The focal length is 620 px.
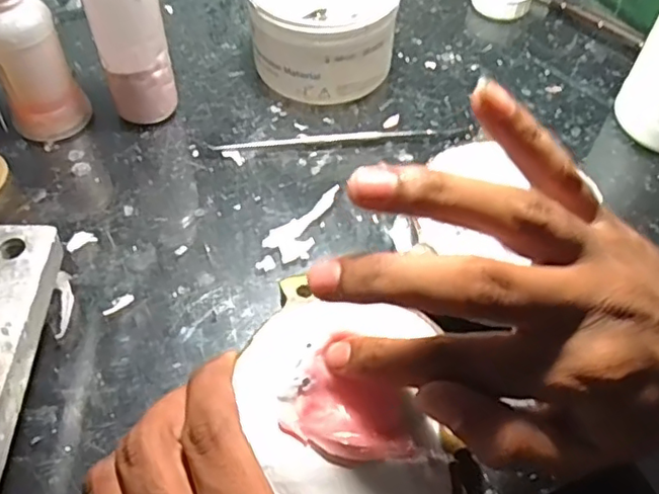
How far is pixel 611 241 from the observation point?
0.207 metres

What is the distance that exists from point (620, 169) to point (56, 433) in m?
0.335

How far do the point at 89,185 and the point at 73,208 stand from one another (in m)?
0.017

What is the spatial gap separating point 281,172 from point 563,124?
0.185 meters

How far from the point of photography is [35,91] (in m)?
0.338

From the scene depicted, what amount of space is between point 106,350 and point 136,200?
0.296 ft

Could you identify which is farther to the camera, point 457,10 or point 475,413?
point 457,10

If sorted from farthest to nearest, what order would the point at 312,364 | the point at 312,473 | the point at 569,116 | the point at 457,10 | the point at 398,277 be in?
the point at 457,10
the point at 569,116
the point at 312,364
the point at 312,473
the point at 398,277

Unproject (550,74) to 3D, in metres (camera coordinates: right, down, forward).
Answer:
(0.154, -0.120, 0.424)

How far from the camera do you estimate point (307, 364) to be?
0.236 meters

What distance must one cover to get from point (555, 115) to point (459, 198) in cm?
25.2

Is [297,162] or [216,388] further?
[297,162]

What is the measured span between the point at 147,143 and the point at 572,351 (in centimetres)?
27.1

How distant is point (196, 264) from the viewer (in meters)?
0.314

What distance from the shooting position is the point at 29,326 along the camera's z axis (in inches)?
9.83

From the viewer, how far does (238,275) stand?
12.26 inches

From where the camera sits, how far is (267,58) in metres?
0.376

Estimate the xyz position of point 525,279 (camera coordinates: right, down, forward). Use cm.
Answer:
(5.8, 1.0, 18.2)

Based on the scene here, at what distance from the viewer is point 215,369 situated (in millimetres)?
230

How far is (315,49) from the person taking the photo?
0.357 m

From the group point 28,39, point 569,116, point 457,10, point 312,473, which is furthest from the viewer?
point 457,10

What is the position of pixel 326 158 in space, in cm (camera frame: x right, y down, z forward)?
(-0.2, -5.3, 36.5)

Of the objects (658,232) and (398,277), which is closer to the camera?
(398,277)
